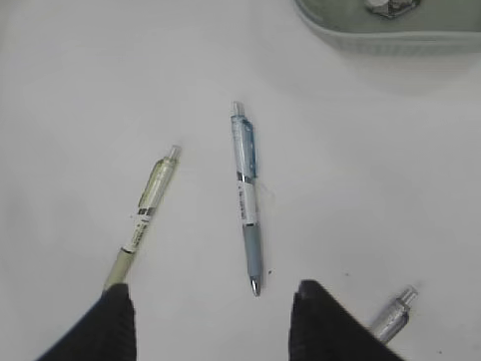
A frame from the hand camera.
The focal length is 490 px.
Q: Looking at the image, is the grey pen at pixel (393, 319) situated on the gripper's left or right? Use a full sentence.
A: With the gripper as reference, the grey pen at pixel (393, 319) sits to the right.
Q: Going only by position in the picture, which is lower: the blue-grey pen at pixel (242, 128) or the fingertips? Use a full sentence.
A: In the picture, the fingertips appear lower than the blue-grey pen at pixel (242, 128).
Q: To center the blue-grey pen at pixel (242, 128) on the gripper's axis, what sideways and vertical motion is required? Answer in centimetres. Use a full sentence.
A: Aligning the claw with the blue-grey pen at pixel (242, 128) in the gripper frame takes 3.0 centimetres right and 3.6 centimetres down.
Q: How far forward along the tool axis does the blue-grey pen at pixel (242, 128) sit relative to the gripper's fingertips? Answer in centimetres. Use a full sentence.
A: Measured along the approach axis, the fingertips are short of the blue-grey pen at pixel (242, 128) by 26.0 centimetres.
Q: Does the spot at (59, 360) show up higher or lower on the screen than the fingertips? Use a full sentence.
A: In the picture, the spot at (59, 360) appears lower than the fingertips.
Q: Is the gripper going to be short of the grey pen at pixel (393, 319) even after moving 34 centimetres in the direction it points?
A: nope
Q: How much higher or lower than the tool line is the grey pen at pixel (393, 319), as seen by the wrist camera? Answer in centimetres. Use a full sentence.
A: In gripper coordinates, the vertical delta from the gripper's pointing axis to the grey pen at pixel (393, 319) is 15.0 centimetres down.
